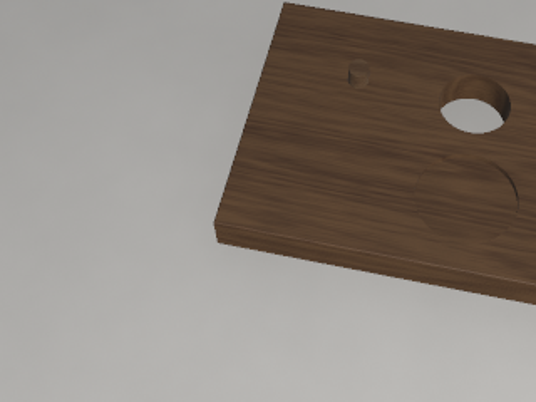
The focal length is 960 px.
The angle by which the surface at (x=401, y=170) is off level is 0°.
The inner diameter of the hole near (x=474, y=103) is 3.3 centimeters.
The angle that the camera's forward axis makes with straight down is 31°.
